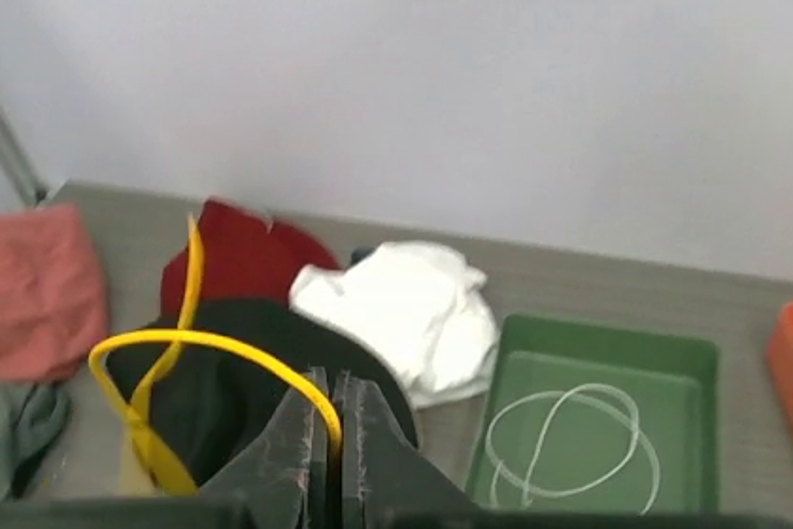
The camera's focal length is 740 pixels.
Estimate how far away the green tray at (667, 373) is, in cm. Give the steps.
True size: about 18.9 cm
Edges: (486, 411), (716, 418)
Size in pixels = sqrt((716 - 486)^2 + (418 - 411)^2) = 230 px
Distance from the camera = focal length * true size / size in pixels = 740 * 18.9 / 230 = 60.8 cm
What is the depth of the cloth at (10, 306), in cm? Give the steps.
True size: about 17.1 cm
Edges: (10, 214), (10, 380)
Size in pixels = 380 - 214 = 166 px
Distance from the camera = focal length * true size / size in pixels = 740 * 17.1 / 166 = 76.2 cm
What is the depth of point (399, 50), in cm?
66.5
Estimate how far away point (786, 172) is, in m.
0.630
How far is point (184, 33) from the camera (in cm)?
72.9
